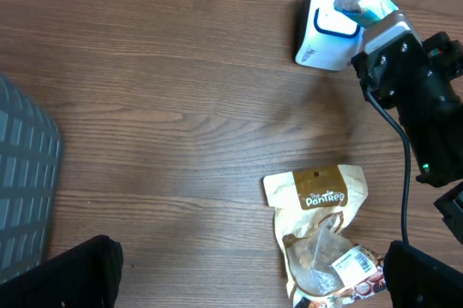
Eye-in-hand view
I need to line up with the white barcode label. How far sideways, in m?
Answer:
I'd say 0.14 m to the right.
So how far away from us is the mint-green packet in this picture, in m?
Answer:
The depth is 0.33 m.
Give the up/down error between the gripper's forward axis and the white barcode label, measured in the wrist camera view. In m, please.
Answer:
I'd say 0.22 m down.
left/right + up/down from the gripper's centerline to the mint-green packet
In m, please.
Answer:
The move is 0.14 m to the right and 0.08 m up.
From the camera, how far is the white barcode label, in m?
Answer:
Around 0.37 m.
